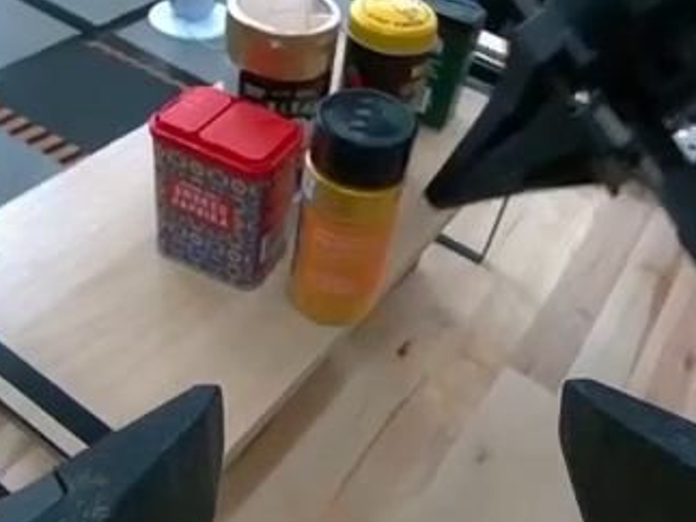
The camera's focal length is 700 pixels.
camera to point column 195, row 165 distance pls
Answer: 32.4 cm.
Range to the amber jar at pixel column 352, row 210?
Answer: 30.6 cm.
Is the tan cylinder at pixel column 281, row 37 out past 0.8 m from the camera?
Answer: No.
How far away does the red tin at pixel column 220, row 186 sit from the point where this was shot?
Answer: 32.4 cm.
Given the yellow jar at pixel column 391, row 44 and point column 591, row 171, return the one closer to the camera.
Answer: Point column 591, row 171.
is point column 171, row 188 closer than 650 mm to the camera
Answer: Yes.
